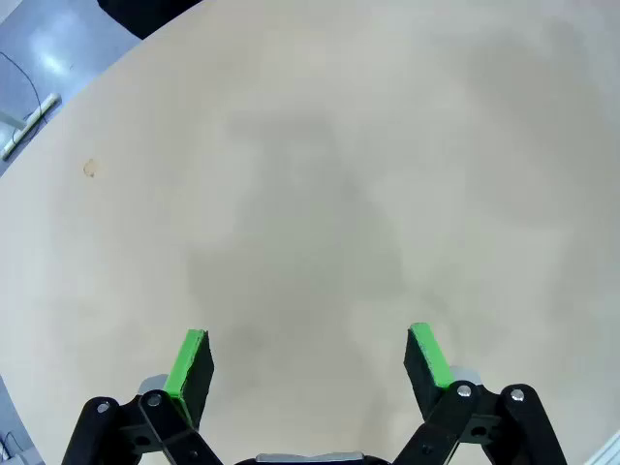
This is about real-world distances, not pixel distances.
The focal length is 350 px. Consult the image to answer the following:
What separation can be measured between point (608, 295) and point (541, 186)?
0.391 feet

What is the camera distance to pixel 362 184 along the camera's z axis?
10.15 inches

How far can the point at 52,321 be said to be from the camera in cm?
27.4

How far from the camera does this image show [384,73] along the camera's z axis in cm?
26.7

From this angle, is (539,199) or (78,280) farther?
(78,280)

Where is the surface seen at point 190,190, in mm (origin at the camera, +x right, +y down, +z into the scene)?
(-96, -39, 272)

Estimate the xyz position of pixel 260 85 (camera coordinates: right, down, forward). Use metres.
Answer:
(-0.041, -0.130, 0.278)

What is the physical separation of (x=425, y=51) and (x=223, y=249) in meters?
0.240

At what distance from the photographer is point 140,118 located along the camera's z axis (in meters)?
0.288

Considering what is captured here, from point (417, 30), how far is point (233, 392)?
34.5cm

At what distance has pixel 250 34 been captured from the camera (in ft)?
0.942

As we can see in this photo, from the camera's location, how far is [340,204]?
0.258m

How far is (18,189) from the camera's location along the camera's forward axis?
30.0 centimetres

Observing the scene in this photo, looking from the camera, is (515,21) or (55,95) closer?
(515,21)

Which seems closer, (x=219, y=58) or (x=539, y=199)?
(x=539, y=199)

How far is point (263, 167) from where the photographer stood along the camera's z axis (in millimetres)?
268

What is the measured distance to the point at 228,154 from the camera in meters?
0.273

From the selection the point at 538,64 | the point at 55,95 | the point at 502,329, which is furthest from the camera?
the point at 55,95

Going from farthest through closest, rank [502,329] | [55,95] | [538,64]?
1. [55,95]
2. [538,64]
3. [502,329]

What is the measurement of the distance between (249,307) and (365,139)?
0.510ft

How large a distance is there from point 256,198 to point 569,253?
0.852 ft

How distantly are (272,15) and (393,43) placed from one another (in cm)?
11.8

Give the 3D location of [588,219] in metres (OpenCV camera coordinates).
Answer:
(0.241, -0.017, 0.234)
